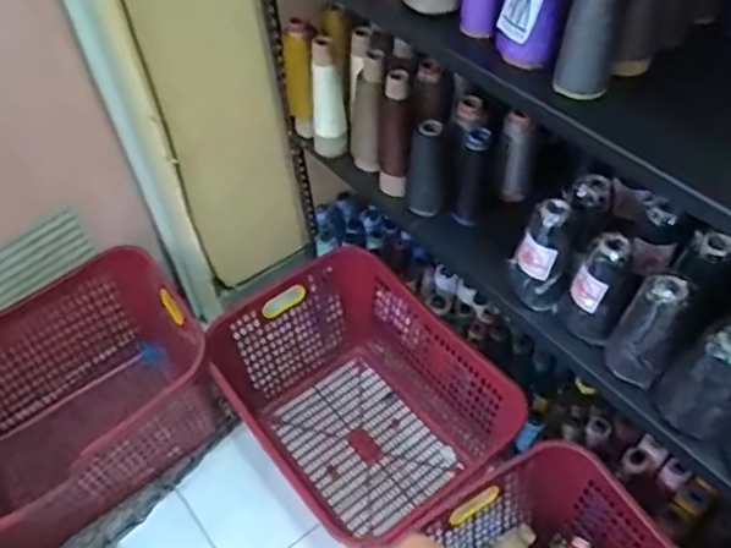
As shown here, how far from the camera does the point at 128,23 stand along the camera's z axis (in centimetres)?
114.9

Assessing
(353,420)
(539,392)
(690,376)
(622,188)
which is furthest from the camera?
(353,420)

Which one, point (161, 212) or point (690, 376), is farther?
point (161, 212)

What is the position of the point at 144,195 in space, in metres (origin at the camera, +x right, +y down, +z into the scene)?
(-0.443, -0.158, 1.375)

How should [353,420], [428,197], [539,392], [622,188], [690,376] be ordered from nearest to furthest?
1. [690,376]
2. [622,188]
3. [428,197]
4. [539,392]
5. [353,420]

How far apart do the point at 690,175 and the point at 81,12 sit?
97.1 centimetres

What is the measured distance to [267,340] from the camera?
1.428 metres

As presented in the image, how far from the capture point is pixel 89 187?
4.166 ft

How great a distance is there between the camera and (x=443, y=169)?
117.2 cm

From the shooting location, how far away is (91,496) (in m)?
1.238

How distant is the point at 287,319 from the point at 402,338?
24.3 centimetres

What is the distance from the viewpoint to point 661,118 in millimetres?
934

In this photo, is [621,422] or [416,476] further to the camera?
[416,476]

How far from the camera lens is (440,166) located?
117.0cm

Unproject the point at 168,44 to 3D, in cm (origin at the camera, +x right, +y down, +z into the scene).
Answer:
(-37.8, -43.9, 131.0)

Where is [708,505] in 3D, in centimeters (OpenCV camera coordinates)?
(57.1, 38.6, 114.1)

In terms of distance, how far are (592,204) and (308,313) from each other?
0.683 metres

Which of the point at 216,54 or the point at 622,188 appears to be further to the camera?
the point at 216,54

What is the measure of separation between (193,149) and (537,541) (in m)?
1.079

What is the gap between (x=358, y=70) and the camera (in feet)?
3.748

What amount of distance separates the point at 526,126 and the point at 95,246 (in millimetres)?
877

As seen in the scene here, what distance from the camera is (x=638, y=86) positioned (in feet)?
3.016

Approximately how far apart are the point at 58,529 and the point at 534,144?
45.96 inches
